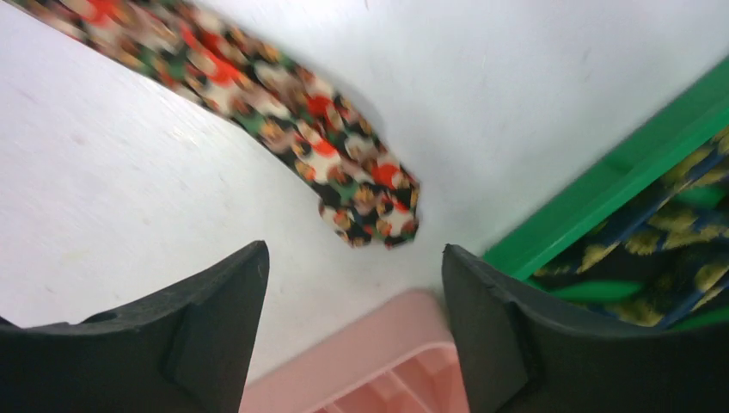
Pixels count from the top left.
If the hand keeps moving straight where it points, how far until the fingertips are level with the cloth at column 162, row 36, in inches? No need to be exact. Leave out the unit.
7
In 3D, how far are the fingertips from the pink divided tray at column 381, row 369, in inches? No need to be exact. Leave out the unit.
7
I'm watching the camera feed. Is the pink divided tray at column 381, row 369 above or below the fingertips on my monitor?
below
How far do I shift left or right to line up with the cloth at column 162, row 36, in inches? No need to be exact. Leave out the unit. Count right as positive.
-5
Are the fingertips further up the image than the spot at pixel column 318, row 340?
yes
